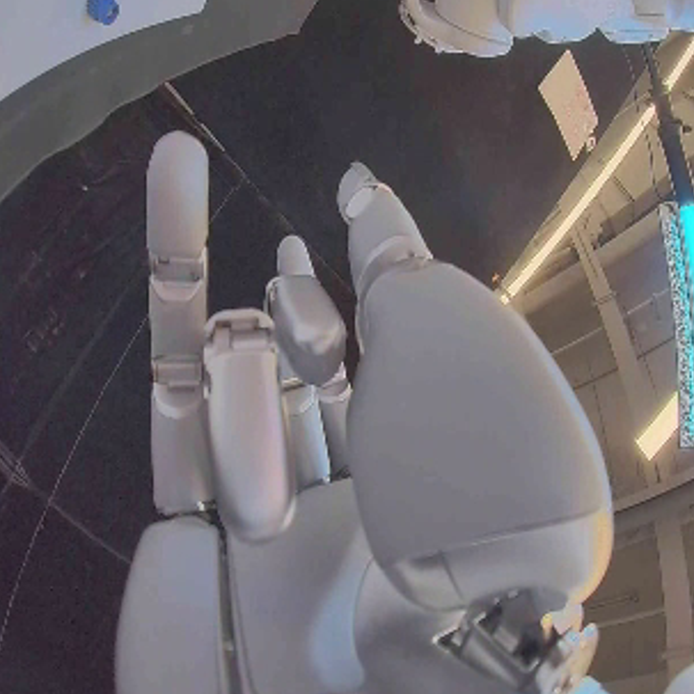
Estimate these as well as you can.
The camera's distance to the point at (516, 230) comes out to 112.8 centimetres.
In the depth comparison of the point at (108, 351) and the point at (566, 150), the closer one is the point at (108, 351).
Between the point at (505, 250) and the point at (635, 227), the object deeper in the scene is the point at (635, 227).
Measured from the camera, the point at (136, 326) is 68.1 centimetres away.
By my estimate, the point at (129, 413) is 64.6 centimetres from the camera.
